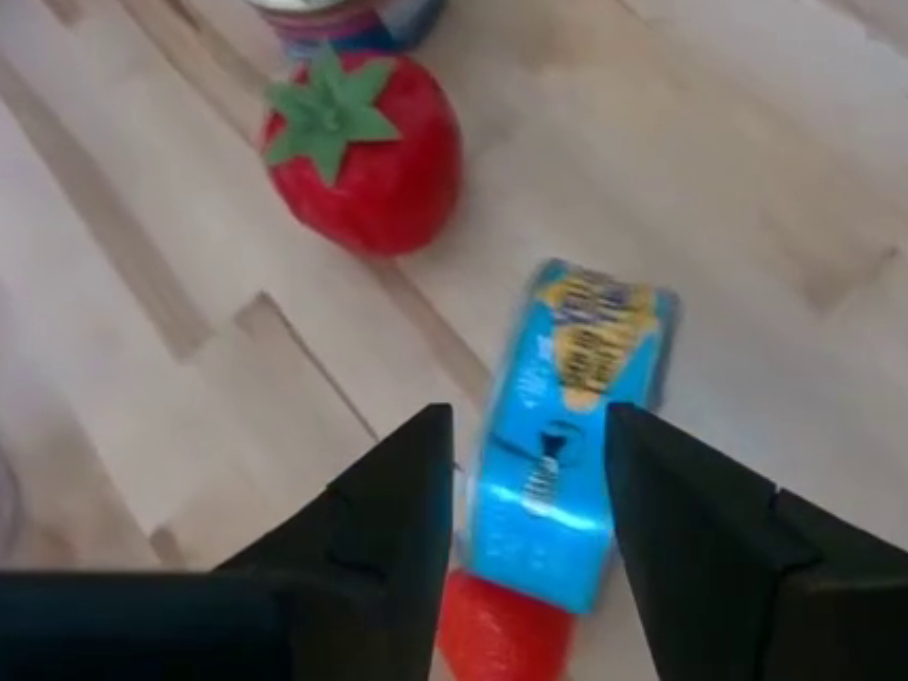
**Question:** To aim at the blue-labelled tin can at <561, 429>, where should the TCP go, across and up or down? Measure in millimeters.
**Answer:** 8 right, 15 down

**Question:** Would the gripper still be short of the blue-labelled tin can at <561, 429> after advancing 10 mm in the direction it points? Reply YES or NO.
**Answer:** YES.

